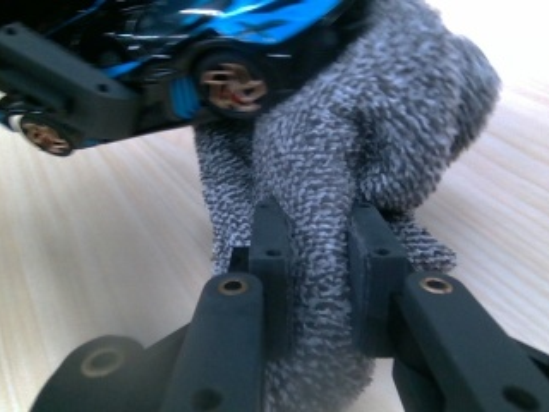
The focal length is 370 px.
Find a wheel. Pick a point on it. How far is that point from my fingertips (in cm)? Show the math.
Where the fingertips would meet: pixel (308, 227), depth: about 11.2 cm
Wheel: pixel (235, 83), depth: about 10.5 cm
Ahead = object depth - fingertip depth = 10.5 - 11.2 = -0.7 cm
Right of the fingertips: about -2.1 cm
Down from the fingertips: about -4.1 cm
Total distance = sqrt(ahead^2 + right^2 + down^2) = sqrt((-0.7)^2 + (-2.1)^2 + (-4.1)^2) = 4.7 cm
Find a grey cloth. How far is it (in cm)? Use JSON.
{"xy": [361, 141], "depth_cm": 9.0}
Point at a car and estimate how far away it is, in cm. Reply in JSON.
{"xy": [211, 57], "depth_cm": 9.9}
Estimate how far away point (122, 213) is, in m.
0.249
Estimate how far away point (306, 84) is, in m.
0.094
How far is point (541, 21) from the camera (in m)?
0.237
